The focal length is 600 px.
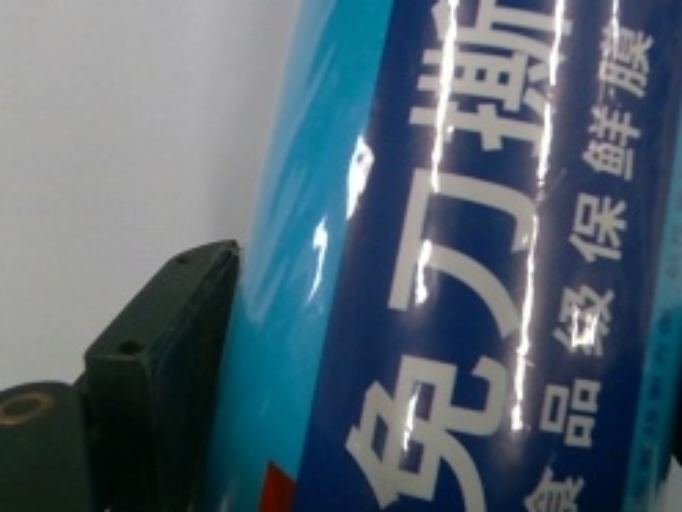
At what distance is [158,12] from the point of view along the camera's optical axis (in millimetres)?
125

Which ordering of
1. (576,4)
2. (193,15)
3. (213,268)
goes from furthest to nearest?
(193,15), (213,268), (576,4)

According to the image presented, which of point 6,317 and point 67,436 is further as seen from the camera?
point 6,317

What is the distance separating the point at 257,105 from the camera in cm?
11.9

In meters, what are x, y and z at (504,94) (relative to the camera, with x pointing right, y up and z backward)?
(0.016, 0.016, -0.057)

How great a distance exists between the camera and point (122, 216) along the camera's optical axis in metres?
0.122

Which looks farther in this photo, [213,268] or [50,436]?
[213,268]

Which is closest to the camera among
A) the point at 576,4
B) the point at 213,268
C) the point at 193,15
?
the point at 576,4

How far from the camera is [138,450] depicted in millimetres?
69

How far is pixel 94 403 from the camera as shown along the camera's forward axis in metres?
0.068

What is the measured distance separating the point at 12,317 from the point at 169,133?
0.049 m

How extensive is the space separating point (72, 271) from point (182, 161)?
32 millimetres

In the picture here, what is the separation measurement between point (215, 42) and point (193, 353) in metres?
0.072

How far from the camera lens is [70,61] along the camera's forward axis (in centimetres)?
12.8

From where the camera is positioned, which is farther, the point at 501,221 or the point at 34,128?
the point at 34,128

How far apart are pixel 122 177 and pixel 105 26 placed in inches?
1.30

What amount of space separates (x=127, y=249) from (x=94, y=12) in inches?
2.03

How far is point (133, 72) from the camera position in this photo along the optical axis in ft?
0.410

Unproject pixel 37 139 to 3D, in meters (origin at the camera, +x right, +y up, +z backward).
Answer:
(-0.064, 0.025, -0.127)

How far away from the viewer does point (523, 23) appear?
2.24 inches

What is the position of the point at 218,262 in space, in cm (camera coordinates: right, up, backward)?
(-1.8, -0.1, -8.8)

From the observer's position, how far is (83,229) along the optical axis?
0.405 ft

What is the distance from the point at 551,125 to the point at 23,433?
0.201 feet
